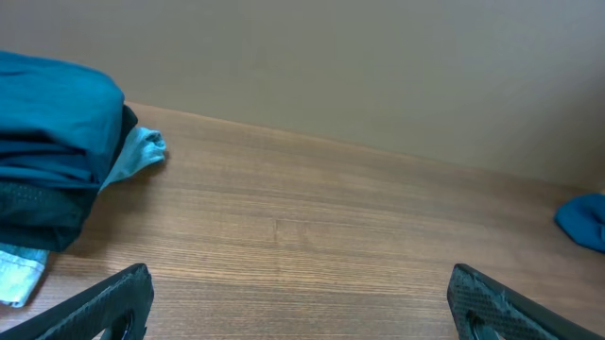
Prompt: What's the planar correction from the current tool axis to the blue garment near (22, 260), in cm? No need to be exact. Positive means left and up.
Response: (22, -10)

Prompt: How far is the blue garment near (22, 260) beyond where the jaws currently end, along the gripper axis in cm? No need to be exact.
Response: 11

